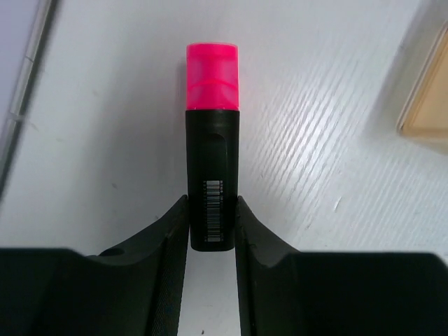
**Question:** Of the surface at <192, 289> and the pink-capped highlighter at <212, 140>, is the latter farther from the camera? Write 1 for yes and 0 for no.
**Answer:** 0

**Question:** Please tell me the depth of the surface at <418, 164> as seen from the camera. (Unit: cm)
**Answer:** 17.8

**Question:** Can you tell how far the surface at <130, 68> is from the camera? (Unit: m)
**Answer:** 0.173

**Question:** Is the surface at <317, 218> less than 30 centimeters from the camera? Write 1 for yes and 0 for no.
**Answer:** 1

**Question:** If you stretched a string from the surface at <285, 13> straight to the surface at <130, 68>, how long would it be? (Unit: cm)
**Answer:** 10.2

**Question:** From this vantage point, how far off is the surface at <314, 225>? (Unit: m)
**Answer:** 0.186

